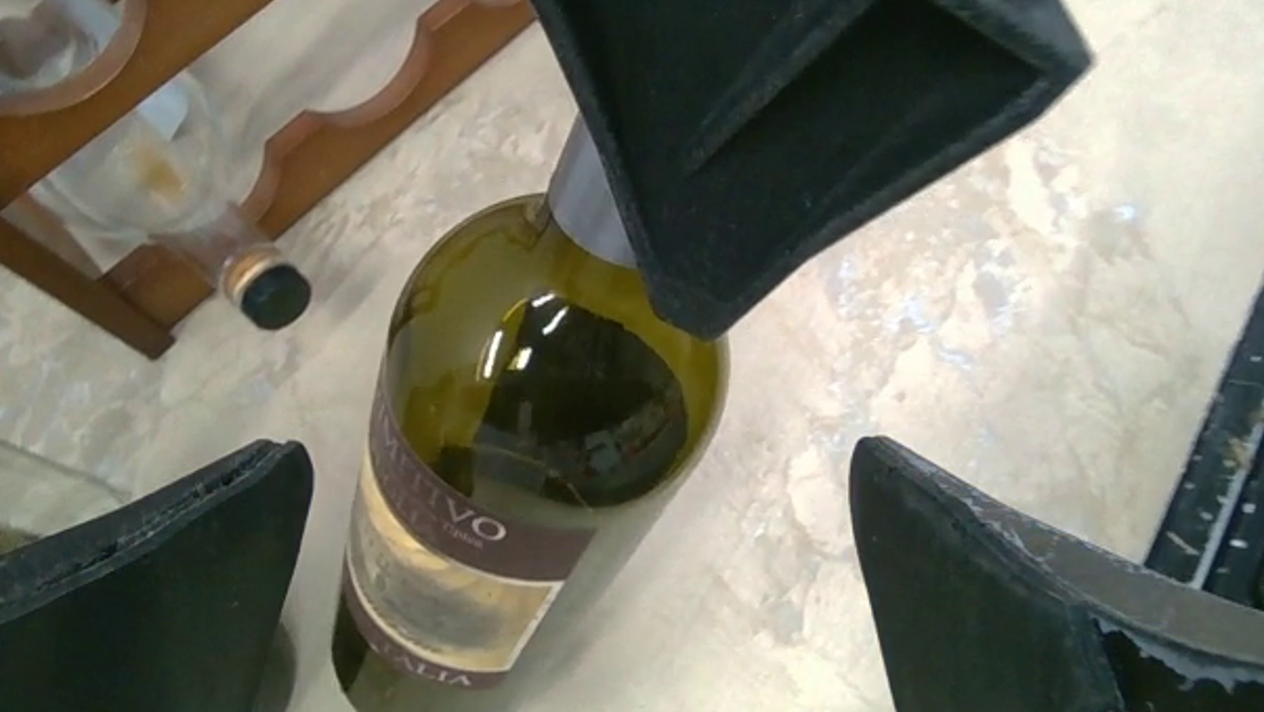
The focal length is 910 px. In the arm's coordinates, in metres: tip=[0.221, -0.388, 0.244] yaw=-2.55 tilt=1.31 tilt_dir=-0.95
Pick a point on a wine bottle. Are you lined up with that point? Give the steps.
Wine bottle: at (544, 414)
Spot straight below the gripper: (595, 498)
Error right in the picture: about -0.007 m
Error up in the picture: about 0.012 m
Picture right, in the arm's axes = (cos(yaw), sin(yaw)) = (cos(-2.55), sin(-2.55)) = (-0.830, -0.558)
Picture up, in the arm's axes = (-sin(yaw), cos(yaw)) = (0.558, -0.830)
Move = error right * picture right + error up * picture up = -0.007 * (-0.830, -0.558) + 0.012 * (0.558, -0.830) = (0.013, -0.006) m
Target = tip + move = (0.221, -0.388) + (0.013, -0.006) = (0.234, -0.394) m
Distance to move = sqrt(0.013^2 + (-0.006)^2) = 0.014 m
Lined up (within 0.02 m)? 0.014 < 0.02, so yes
